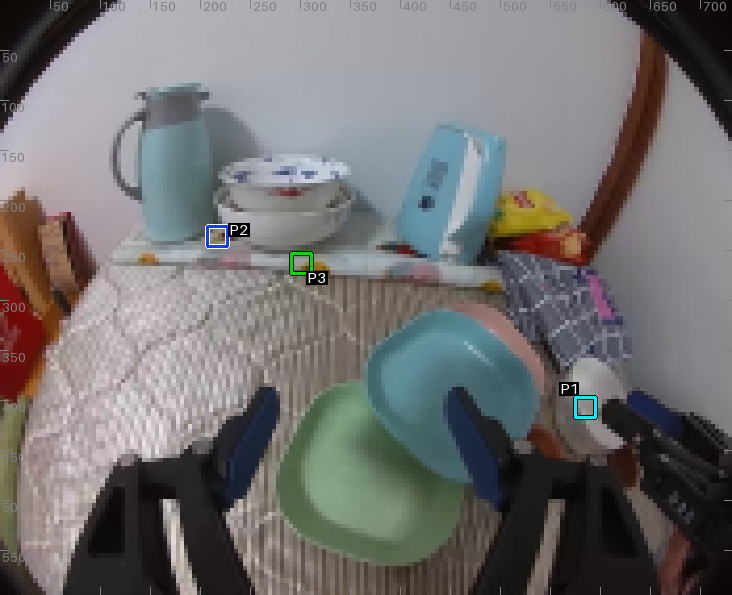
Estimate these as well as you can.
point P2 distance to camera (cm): 38
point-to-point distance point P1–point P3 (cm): 41
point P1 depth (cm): 26
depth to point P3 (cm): 34
